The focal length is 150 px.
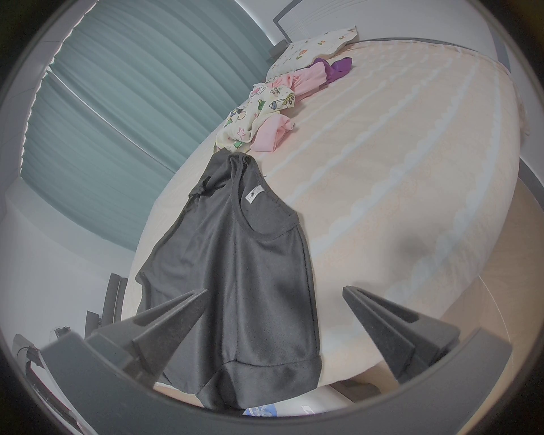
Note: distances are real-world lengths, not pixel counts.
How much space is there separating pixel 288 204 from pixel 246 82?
65.77 inches

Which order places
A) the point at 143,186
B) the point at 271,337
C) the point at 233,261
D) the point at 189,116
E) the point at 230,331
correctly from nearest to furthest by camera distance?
the point at 271,337
the point at 230,331
the point at 233,261
the point at 189,116
the point at 143,186

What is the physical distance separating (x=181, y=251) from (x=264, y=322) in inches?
10.60

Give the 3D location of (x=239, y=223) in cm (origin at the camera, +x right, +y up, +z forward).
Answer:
(-4.8, -0.9, 22.3)

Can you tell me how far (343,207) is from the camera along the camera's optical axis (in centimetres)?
14.0

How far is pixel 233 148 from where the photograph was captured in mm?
330

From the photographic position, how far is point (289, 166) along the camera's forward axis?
224mm

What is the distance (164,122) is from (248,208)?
5.335 feet

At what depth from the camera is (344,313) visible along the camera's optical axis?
0.317 ft

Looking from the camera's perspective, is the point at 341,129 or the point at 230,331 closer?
the point at 230,331

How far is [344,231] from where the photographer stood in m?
0.129

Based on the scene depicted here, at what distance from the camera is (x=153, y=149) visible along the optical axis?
3.936 ft

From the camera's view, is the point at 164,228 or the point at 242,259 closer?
the point at 242,259

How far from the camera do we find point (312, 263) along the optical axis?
133mm

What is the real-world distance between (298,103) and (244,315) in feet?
1.588

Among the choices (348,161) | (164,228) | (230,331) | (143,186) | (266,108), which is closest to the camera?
(230,331)

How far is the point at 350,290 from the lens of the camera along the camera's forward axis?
81mm

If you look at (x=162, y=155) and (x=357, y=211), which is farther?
(x=162, y=155)

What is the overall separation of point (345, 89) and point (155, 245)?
0.716 meters

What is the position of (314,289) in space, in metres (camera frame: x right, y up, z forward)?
(0.038, -0.063, 0.120)

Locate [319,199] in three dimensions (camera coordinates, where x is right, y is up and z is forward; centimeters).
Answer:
(5.5, 2.0, 16.3)

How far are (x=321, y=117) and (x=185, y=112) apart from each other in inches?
60.35

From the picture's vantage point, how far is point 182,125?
1.188 metres
